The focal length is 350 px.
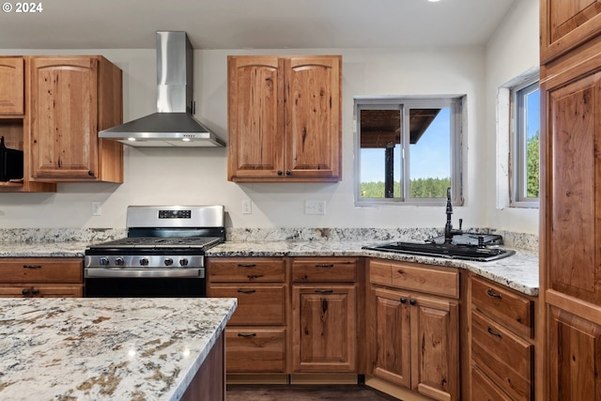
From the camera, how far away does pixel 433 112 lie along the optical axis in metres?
2.96

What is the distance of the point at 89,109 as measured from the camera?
2.57m

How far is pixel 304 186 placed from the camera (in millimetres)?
2867

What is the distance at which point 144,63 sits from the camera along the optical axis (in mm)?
2904

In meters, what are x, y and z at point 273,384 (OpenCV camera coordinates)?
(-0.18, 1.22, 2.36)

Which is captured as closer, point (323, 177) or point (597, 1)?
point (597, 1)

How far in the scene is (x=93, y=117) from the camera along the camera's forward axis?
8.43 feet

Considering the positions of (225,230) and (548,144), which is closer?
(548,144)

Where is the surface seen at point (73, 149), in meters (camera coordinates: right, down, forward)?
(-1.64, -0.37, 2.57)

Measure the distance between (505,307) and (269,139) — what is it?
1729 mm

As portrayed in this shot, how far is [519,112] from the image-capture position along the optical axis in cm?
252

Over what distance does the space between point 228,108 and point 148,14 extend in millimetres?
888

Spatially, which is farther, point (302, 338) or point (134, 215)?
point (134, 215)

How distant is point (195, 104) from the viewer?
2.89 meters

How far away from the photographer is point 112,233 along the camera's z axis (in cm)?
289

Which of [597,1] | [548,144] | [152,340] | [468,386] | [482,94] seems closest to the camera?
[152,340]

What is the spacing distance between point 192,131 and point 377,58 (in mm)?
1571

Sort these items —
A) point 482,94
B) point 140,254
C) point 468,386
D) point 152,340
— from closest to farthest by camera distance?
point 152,340
point 468,386
point 140,254
point 482,94

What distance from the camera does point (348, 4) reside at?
2.46 metres

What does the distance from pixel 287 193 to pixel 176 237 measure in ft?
3.09

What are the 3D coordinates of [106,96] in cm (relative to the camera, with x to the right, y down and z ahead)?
(-146, -79, 267)

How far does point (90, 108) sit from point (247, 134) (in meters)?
1.16

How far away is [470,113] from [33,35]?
11.4 ft
